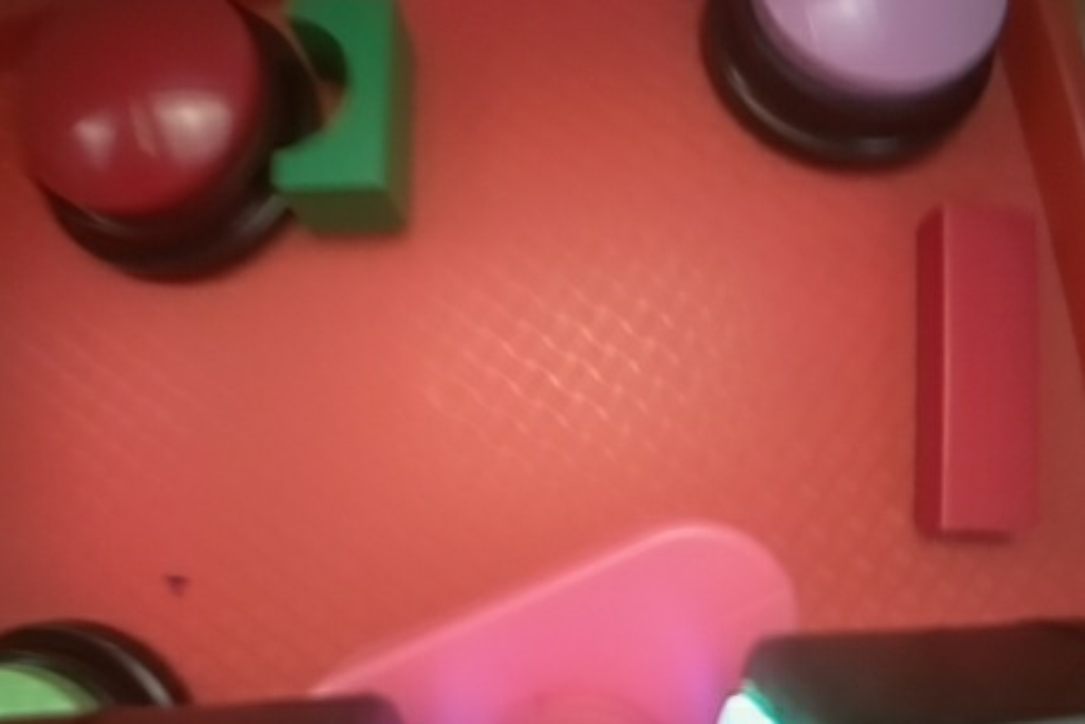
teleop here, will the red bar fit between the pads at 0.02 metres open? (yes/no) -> no
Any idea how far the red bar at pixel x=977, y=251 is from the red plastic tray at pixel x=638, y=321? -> About 0.097 metres, straight-line.
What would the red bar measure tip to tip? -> Roughly 0.092 metres.
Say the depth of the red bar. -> Close to 0.213 metres.
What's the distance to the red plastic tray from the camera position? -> Roughly 0.226 metres from the viewpoint.
